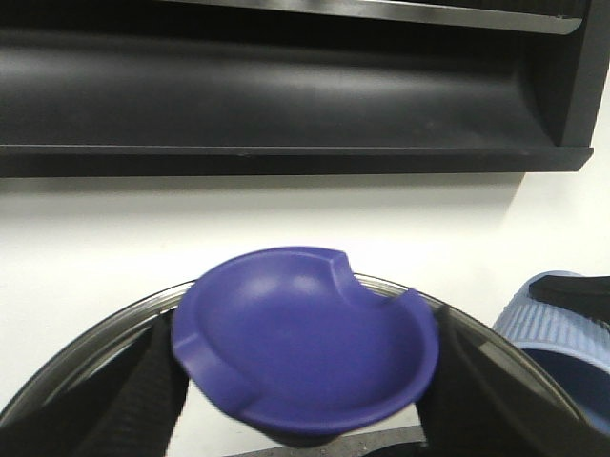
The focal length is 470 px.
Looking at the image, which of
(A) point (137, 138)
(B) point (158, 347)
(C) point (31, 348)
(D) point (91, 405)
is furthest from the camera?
(C) point (31, 348)

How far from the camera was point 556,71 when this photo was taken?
0.420m

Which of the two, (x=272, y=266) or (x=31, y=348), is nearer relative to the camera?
(x=272, y=266)

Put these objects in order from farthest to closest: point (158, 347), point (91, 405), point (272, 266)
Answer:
point (272, 266) > point (158, 347) > point (91, 405)

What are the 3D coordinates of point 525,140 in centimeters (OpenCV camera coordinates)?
(19.8, -6.2, 42.7)

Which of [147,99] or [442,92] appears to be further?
[442,92]

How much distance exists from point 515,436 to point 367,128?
339mm

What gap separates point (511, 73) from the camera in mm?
446

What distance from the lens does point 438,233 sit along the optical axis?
1.609 ft

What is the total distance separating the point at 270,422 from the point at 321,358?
21 mm

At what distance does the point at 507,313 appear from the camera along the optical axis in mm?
275

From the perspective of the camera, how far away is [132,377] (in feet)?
0.261

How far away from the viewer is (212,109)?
35.6cm

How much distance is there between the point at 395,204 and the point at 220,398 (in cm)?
39.7

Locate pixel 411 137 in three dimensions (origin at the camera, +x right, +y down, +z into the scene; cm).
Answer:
(9.0, -6.1, 39.9)

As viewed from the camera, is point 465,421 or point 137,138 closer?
point 465,421

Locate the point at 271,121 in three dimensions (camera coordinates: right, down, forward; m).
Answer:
(-0.027, -0.069, 0.368)

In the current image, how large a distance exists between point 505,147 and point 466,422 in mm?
380

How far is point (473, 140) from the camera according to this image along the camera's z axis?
1.358 ft

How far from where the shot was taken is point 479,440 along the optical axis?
0.076 metres

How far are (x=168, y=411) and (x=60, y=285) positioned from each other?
1.150 ft

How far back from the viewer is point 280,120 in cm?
37.0

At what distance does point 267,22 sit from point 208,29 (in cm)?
4.6
